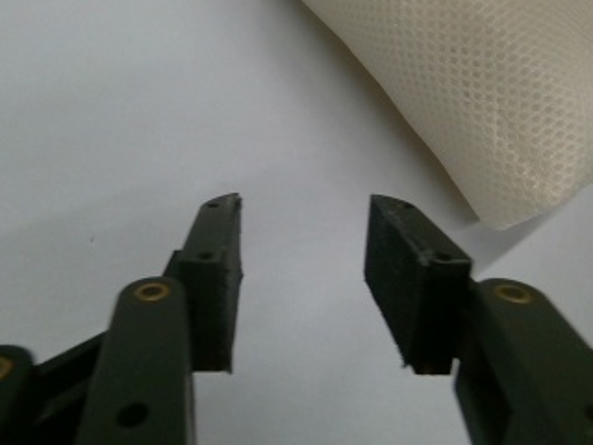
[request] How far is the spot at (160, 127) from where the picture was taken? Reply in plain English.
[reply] The spot at (160, 127) is at a depth of 174 millimetres.
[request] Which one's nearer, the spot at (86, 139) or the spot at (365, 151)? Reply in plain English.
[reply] Checking the spot at (86, 139) against the spot at (365, 151), the one with less depth is the spot at (86, 139).
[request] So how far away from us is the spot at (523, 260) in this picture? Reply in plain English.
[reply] In camera coordinates, the spot at (523, 260) has a depth of 223 millimetres.
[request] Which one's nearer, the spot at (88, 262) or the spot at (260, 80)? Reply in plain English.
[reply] Comparing the spot at (88, 262) and the spot at (260, 80), the smaller distance from the camera belongs to the spot at (88, 262).
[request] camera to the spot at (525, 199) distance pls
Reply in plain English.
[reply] The range from the camera to the spot at (525, 199) is 191 millimetres.
